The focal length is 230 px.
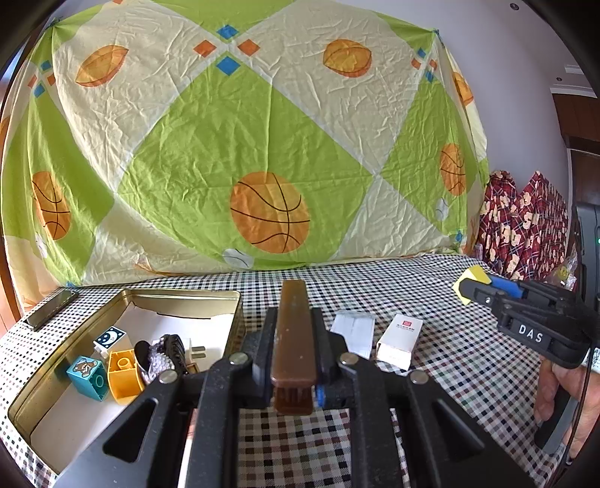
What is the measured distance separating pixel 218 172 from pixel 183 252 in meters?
0.174

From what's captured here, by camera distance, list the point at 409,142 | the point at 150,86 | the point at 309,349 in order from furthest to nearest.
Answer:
the point at 409,142 > the point at 150,86 > the point at 309,349

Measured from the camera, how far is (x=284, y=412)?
0.077 m

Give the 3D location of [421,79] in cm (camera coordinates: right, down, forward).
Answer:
(35.7, -49.4, 41.9)

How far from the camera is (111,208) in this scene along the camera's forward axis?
0.346 meters

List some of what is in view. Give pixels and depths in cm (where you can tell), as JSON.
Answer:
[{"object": "white box", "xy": [399, 340], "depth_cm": 22.3}, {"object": "gold tin tray", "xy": [179, 297], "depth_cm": 28.4}, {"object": "basketball-print sheet", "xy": [262, 150], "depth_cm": 38.5}, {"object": "dark phone", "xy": [50, 309]}, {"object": "brown comb", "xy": [294, 330], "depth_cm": 9.8}, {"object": "yellow block", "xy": [123, 375], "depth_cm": 13.5}]

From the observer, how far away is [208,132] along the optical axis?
346 mm

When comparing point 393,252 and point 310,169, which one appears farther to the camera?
point 393,252

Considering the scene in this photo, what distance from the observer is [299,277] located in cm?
45.7

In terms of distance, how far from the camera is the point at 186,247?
0.419 m

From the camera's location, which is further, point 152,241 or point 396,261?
point 396,261

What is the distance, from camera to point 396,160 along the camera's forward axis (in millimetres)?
464

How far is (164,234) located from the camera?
1.298 feet

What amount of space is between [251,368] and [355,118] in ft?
1.632

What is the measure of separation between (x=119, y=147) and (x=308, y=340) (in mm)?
458

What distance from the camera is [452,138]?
49.0 cm

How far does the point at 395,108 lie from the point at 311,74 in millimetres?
220

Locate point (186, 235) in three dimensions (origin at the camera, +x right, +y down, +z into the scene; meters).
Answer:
(-0.206, -0.041, 0.405)
